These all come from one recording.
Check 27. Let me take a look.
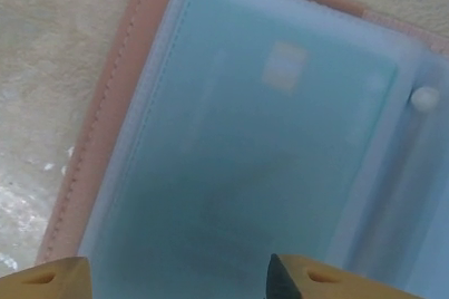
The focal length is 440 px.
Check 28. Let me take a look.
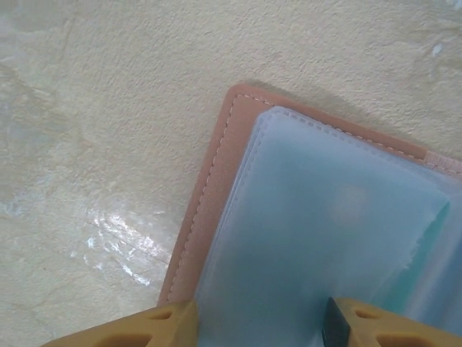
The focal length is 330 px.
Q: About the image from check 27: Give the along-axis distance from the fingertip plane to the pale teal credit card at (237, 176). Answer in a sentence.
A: The fingertips would draw even with the pale teal credit card at (237, 176) after a forward move of 2.1 centimeters.
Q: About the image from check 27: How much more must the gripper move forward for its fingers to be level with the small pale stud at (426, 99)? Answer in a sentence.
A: The along-axis distance from the fingertips to the small pale stud at (426, 99) works out to 3.2 centimeters.
